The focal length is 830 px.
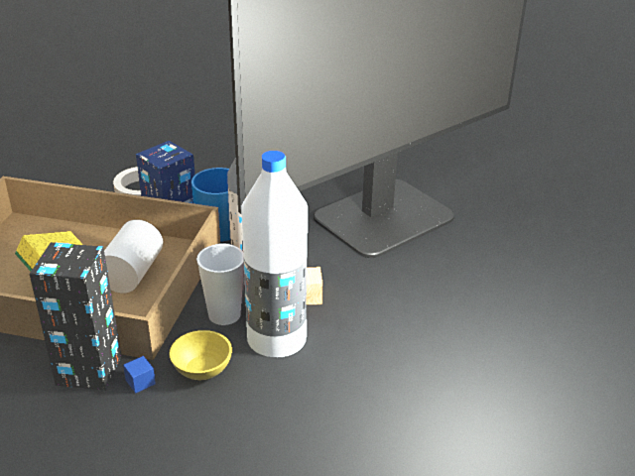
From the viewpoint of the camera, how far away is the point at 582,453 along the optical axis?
1.07m

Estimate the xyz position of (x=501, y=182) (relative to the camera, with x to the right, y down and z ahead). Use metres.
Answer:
(0.361, -0.108, 1.617)

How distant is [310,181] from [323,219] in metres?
0.16

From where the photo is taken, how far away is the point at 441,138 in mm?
1764

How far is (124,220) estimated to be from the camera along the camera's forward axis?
57.08 inches

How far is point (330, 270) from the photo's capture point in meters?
1.38

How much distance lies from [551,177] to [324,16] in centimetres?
66.8

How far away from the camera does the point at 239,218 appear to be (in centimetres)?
135.4

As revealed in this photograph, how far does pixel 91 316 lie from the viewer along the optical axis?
106.9 cm

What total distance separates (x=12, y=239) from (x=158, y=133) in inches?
17.41

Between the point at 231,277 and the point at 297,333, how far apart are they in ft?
0.41

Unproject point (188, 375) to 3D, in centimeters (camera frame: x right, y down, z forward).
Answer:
(-17.8, 18.9, 113.8)

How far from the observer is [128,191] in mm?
1525

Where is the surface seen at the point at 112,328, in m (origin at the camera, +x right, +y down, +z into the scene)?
(-0.285, 0.126, 1.152)

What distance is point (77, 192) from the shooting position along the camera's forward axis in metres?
1.44

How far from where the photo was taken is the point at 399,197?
1.55 meters
